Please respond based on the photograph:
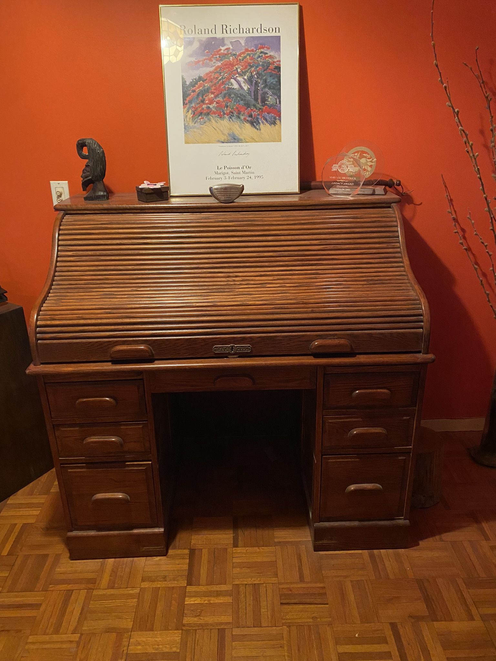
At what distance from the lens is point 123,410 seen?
5.85ft

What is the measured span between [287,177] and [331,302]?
0.68 meters

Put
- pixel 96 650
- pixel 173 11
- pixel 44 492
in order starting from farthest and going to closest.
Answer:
pixel 44 492
pixel 173 11
pixel 96 650

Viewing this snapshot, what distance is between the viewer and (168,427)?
229 centimetres

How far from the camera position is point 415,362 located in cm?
171

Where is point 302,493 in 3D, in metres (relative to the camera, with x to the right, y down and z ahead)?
(0.24, 0.72, 2.29)

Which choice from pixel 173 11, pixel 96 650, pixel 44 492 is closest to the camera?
pixel 96 650

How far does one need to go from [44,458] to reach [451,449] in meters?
2.00

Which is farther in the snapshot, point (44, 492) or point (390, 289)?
point (44, 492)

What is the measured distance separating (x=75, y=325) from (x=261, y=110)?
1146 mm

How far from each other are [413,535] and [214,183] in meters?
1.64

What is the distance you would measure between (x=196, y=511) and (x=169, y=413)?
438 mm

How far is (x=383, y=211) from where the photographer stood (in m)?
1.95

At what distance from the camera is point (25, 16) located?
6.61 ft

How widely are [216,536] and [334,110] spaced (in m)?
1.82

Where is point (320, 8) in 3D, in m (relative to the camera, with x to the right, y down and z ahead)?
(0.28, -1.26, 2.03)

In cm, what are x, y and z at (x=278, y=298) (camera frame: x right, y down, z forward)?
(10, -11, 175)

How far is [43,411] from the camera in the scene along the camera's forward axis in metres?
2.12

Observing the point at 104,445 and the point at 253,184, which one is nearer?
the point at 104,445

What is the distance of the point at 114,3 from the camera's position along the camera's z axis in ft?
6.59

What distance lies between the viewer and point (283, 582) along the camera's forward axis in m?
1.88

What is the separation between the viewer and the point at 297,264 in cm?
184

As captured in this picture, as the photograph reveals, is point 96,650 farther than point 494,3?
No
